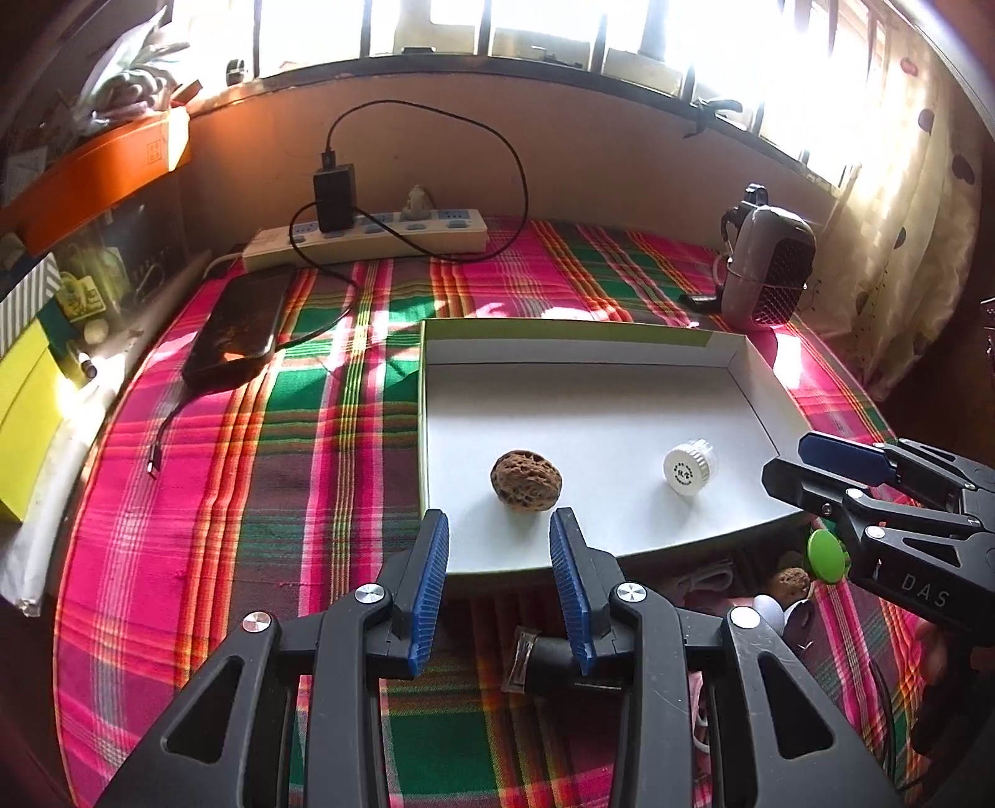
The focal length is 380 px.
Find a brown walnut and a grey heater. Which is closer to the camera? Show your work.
Brown walnut: at (526, 480), depth ≈ 15.8 cm
Grey heater: at (772, 273), depth ≈ 26.7 cm
Depths: 15.8 < 26.7
Closer to the camera: brown walnut
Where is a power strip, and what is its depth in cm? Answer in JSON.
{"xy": [367, 233], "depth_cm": 32.9}
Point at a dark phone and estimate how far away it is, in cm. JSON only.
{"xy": [236, 329], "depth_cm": 23.5}
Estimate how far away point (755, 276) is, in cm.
27.6
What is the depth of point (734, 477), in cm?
20.2
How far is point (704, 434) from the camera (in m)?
0.22
